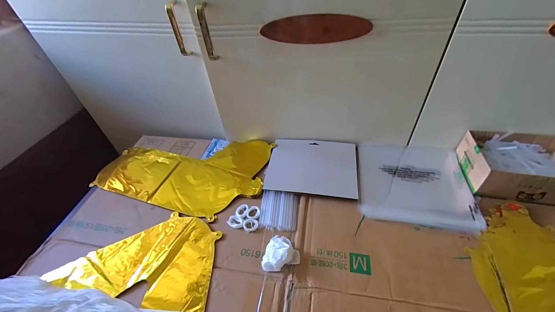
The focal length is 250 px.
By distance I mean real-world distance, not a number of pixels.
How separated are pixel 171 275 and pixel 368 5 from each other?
0.82 meters

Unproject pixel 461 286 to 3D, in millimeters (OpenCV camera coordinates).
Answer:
(281, 200, 382)

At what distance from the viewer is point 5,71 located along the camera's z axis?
28.23 inches

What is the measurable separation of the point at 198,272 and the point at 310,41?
0.45m

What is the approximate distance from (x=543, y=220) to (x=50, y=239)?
0.94 metres

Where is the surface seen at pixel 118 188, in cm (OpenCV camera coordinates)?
(-36.4, 7.4, 57.3)

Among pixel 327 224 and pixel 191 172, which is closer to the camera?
pixel 327 224

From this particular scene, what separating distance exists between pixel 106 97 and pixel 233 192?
0.67m

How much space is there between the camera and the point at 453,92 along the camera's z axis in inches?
22.96

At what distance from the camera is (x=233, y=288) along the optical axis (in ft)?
1.31

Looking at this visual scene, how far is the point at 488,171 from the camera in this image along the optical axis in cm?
45.8

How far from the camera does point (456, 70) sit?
57.3 centimetres

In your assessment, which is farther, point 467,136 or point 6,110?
point 6,110

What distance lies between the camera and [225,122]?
2.112 ft

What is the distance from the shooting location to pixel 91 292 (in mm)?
381

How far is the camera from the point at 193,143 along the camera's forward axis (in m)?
0.68

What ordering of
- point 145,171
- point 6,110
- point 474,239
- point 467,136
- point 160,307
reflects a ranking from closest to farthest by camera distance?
1. point 160,307
2. point 474,239
3. point 467,136
4. point 145,171
5. point 6,110

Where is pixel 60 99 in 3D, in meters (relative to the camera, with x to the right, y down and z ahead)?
(-0.786, -0.205, 0.902)

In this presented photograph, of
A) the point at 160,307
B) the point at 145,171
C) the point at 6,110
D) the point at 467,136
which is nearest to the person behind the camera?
the point at 160,307

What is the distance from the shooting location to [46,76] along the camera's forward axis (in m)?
0.84

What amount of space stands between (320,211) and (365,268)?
0.13 meters

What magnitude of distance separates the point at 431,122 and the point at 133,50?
967 millimetres
